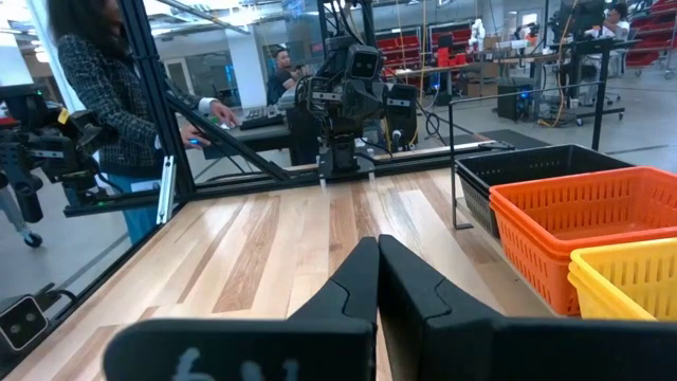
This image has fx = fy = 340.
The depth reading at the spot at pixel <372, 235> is 19.7 inches.
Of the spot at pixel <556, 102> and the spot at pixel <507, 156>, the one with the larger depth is the spot at pixel <556, 102>.
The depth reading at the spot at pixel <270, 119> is 51.1 inches.
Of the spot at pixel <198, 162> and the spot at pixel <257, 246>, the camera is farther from the spot at pixel <198, 162>.
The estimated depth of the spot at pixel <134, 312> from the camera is 16.1 inches.
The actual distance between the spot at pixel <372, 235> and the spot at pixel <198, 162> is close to 24.0 inches.
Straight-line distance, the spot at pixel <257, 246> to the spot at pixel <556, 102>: 189.8 inches.
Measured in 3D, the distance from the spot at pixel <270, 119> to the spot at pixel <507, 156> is 40.0 inches.
